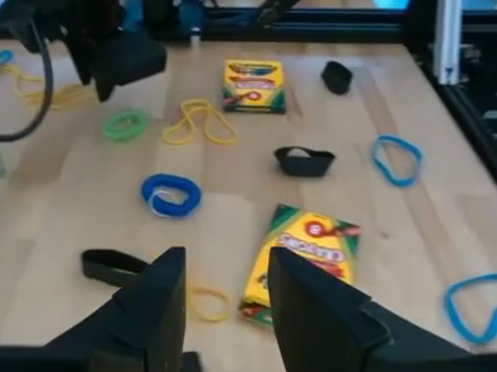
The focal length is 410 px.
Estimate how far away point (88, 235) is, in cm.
35.5
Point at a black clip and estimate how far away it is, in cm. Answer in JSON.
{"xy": [301, 159], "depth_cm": 39.1}
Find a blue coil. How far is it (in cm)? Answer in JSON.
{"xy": [173, 196], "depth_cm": 38.3}
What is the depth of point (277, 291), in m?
0.096
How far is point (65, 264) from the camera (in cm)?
33.4
